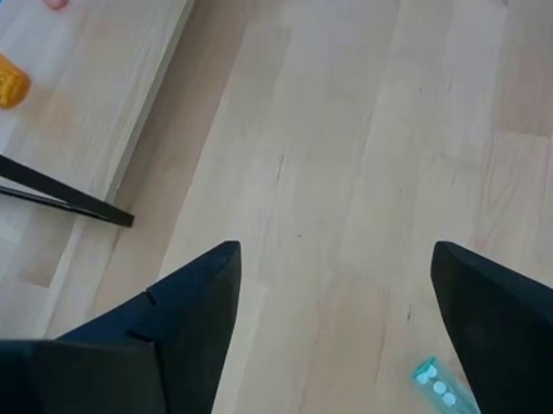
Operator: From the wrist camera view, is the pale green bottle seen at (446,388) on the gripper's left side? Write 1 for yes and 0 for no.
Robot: 0
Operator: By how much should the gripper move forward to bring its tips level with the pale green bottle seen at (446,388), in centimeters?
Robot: Close to 11.8 cm.
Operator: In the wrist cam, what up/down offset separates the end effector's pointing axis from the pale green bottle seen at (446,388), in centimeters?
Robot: Should be 16.1 cm down.
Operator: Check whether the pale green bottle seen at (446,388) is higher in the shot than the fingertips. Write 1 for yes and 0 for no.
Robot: 0.
